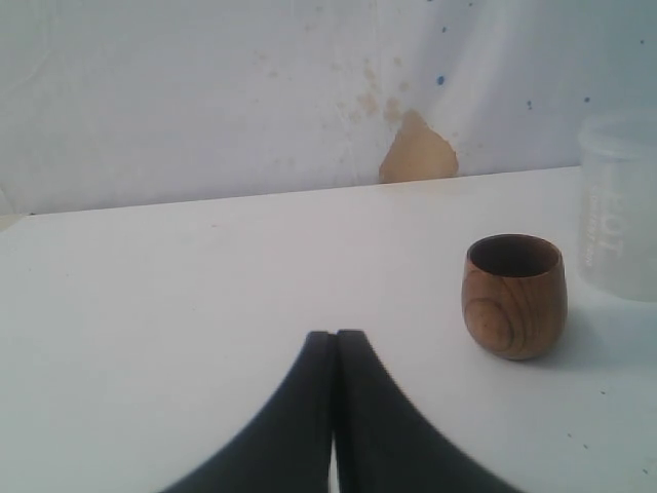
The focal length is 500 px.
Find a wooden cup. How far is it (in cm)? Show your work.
Pixel: (513, 296)
Edges: (514, 234), (514, 359)
Apparent span = 359 - 234 = 125 px
Actual span ≈ 9.4 cm
Distance = focal length * actual span / apparent span = 500 * 9.4 / 125 = 37.6 cm
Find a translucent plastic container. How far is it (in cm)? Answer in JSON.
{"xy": [619, 205], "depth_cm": 40.6}
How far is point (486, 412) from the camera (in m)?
0.346
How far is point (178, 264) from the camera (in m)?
0.584
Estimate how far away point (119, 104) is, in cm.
68.3
